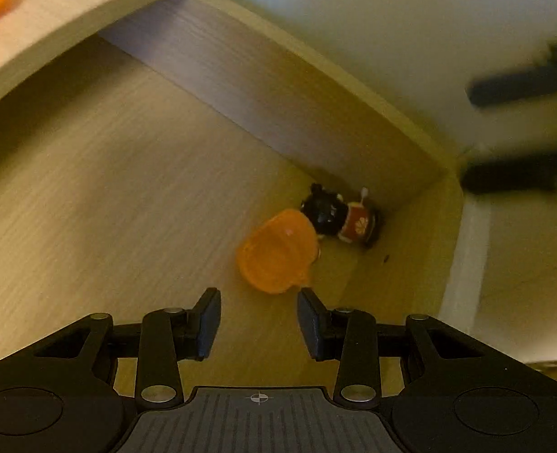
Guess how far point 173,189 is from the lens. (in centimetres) approximately 22.3 cm
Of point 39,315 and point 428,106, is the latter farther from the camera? yes
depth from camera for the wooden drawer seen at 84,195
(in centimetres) approximately 19.8 cm
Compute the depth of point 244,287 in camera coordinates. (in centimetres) approximately 21.8 cm
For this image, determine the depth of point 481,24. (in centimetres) approximately 16.9 cm
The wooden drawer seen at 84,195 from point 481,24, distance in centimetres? approximately 29.3 cm
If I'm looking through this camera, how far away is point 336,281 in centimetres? approximately 24.4 cm
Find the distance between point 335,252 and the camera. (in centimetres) approximately 25.0 cm
